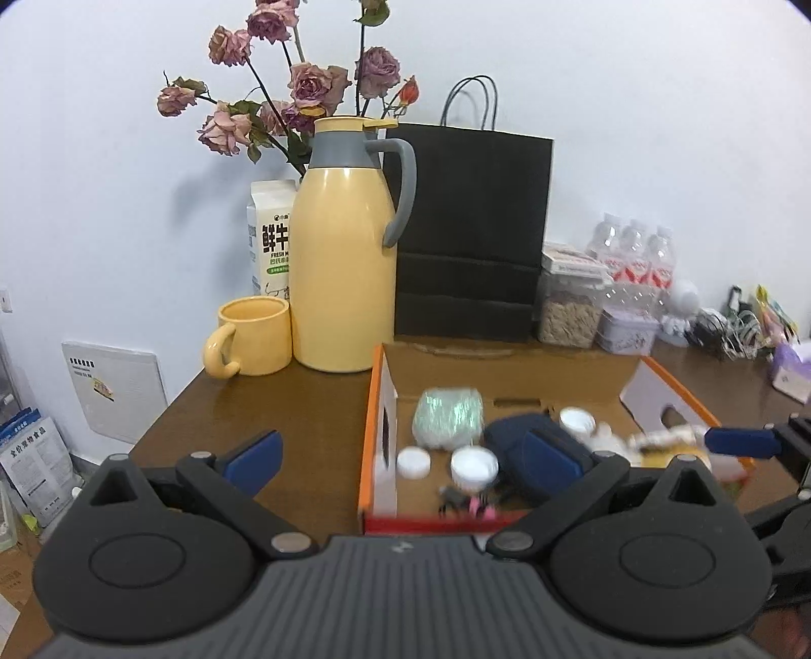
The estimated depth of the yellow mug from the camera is four hundred thirty-one millimetres.
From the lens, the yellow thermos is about four hundred twenty-two millimetres away.
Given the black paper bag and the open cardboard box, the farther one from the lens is the black paper bag.
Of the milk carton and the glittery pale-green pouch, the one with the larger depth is the milk carton.
